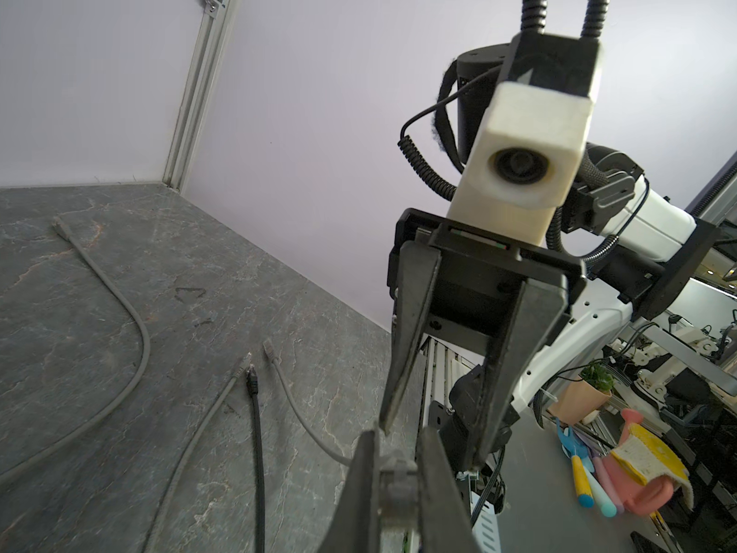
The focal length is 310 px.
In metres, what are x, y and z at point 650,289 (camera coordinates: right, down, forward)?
(0.352, 0.015, 0.362)

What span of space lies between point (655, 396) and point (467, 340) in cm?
128.7

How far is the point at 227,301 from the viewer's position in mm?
530

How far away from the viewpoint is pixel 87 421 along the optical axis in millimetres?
311

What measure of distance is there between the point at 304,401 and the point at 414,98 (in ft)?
1.883

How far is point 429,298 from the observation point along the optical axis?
5.70 inches

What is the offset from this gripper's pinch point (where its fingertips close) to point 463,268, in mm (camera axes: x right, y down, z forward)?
(44, -54, 65)

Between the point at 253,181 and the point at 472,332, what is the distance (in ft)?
2.362

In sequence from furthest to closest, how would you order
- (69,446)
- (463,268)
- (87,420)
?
(87,420) → (69,446) → (463,268)

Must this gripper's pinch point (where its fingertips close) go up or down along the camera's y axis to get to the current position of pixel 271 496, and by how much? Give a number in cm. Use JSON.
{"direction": "down", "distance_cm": 15.9}

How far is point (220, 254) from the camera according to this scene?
62.5 centimetres

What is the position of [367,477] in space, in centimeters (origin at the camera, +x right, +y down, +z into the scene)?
(0.0, 4.4, 7.4)

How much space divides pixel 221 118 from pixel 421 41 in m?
0.473

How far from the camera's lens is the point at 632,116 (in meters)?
0.572

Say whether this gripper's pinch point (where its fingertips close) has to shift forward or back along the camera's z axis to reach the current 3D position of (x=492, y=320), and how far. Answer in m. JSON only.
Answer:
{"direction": "forward", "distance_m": 0.082}

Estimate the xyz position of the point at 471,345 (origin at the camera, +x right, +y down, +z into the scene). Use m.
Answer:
(0.064, 0.039, 0.186)

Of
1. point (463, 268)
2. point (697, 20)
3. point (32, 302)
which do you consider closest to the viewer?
point (463, 268)

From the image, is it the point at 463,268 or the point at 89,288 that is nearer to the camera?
the point at 463,268

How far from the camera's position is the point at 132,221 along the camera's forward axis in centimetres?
57.8

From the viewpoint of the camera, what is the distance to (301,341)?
21.16 inches

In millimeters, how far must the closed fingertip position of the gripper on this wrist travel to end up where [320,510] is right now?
309

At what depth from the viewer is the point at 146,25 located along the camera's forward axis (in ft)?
1.907

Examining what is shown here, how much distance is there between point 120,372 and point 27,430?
0.079 metres

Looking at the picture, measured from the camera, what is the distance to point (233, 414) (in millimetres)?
379

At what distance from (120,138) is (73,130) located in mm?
83

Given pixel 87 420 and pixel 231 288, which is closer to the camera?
pixel 87 420

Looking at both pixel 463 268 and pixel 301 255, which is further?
pixel 301 255
